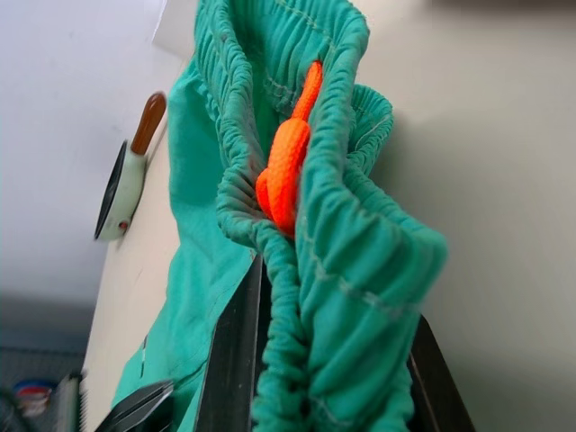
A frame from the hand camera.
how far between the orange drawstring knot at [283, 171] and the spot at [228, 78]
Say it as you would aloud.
Forty-six millimetres

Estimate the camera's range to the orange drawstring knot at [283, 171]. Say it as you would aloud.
Sixty-three millimetres

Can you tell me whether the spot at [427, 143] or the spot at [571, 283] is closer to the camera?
The spot at [571, 283]

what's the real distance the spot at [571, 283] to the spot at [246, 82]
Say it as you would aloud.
Eighty-nine millimetres

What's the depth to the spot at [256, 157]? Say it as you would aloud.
Seventy-eight millimetres

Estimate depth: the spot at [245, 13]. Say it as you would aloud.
One hundred millimetres

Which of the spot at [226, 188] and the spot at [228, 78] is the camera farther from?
The spot at [228, 78]

